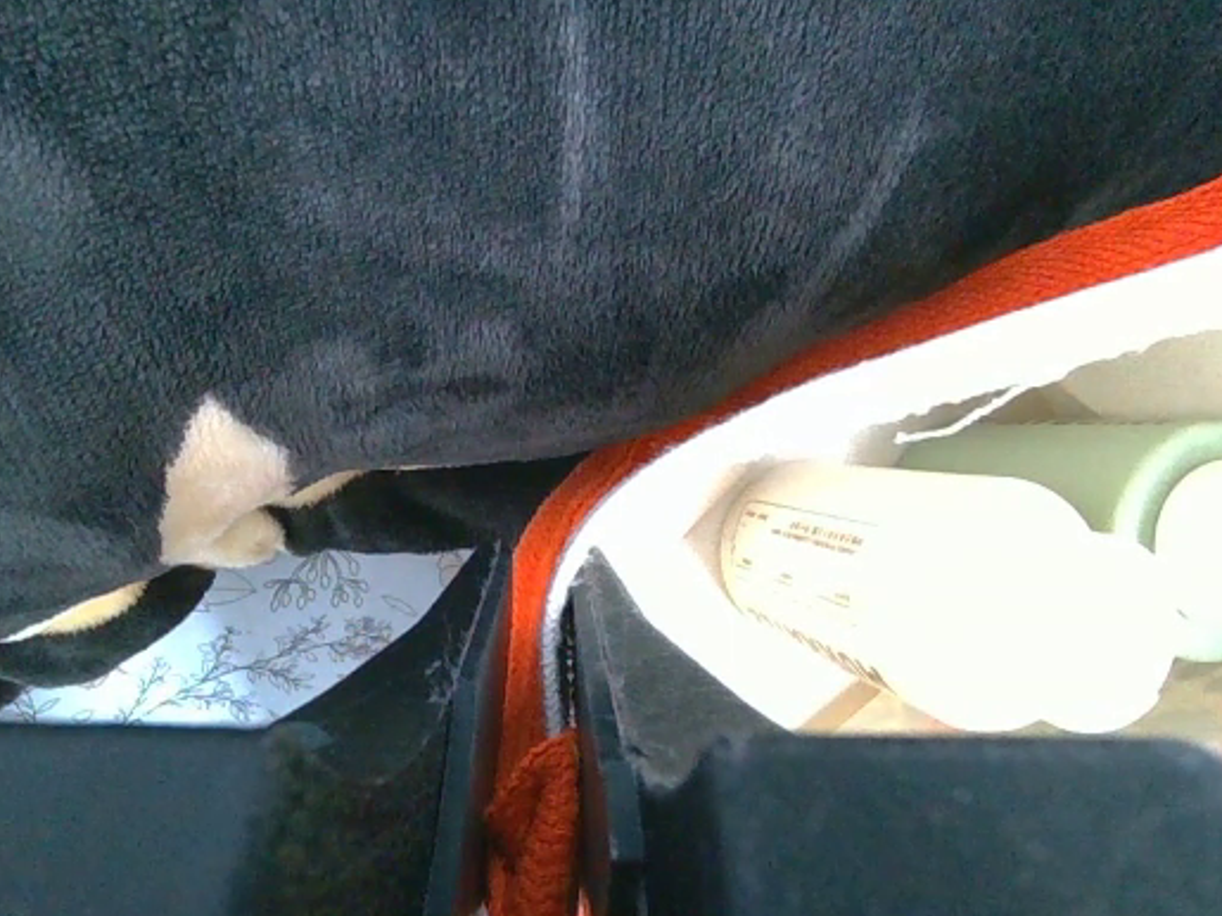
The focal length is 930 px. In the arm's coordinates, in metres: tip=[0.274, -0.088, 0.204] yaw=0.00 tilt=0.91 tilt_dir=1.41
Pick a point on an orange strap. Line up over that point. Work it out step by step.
Orange strap: at (532, 895)
Where the gripper would land: (458, 520)
Error right in the picture ≈ -0.009 m (as if seen from straight overhead; perspective puts the point's pixel right of the landing spot)
Error up in the picture ≈ -0.029 m
Picture right, in the arm's axes = (cos(yaw), sin(yaw)) = (cos(0.00), sin(0.00)) = (1.000, 0.000)
Picture up, in the arm's axes = (-sin(yaw), cos(yaw)) = (0.000, 1.000)
Move = error right · picture right + error up · picture up = -0.009 · (1.000, 0.000) + (-0.029) · (0.000, 1.000) = (-0.009, -0.029) m
Target = tip + move = (0.274, -0.088) + (-0.009, -0.029) = (0.265, -0.117) m
Length of the move = √((-0.009)² + (-0.029)²) = 0.030 m
Lined up before moving (within 0.02 m)? 0.030 ≥ 0.02, so no
